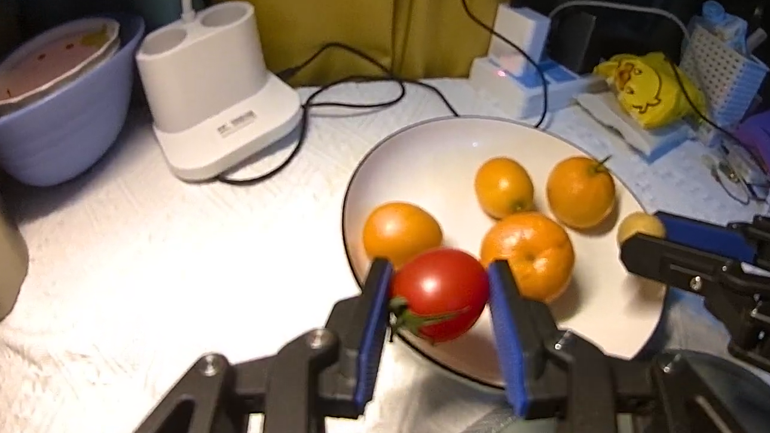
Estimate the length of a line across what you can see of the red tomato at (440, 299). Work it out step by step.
True size ~ 3.0 cm
Endpoints: (440, 247), (440, 342)
Size in pixels = 342 - 247 = 95 px
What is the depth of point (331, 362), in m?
0.073
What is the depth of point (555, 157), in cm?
23.9
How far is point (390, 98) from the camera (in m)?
0.298
